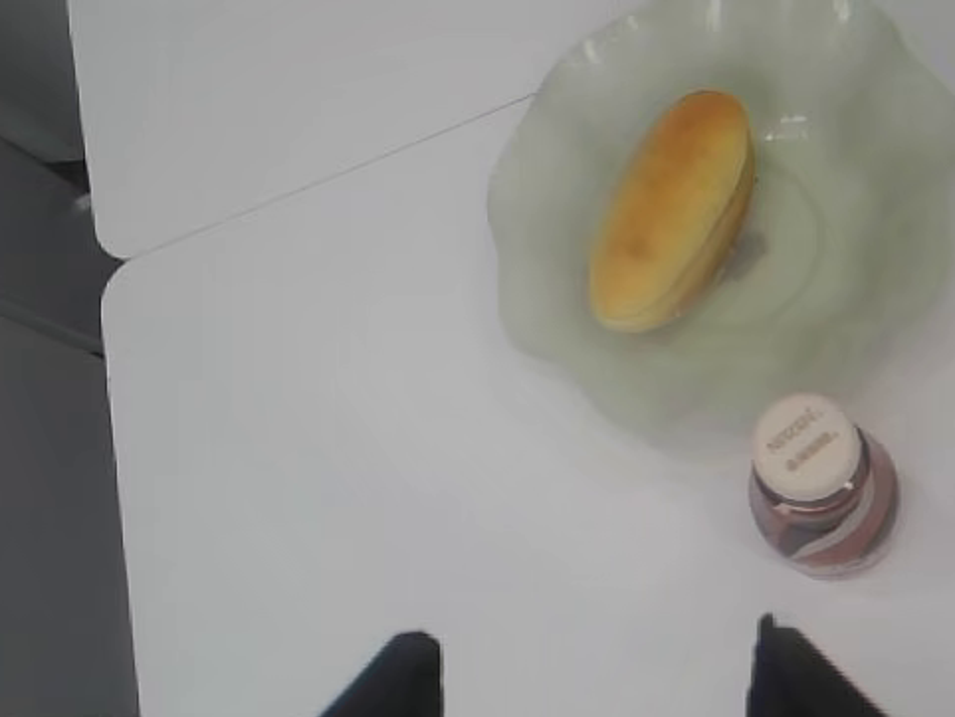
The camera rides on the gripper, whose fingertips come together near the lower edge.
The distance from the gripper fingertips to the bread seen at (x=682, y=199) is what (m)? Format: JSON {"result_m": 0.348}
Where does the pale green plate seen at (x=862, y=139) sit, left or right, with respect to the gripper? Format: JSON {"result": "right"}
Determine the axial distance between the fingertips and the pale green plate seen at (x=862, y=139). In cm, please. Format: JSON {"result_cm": 38.1}
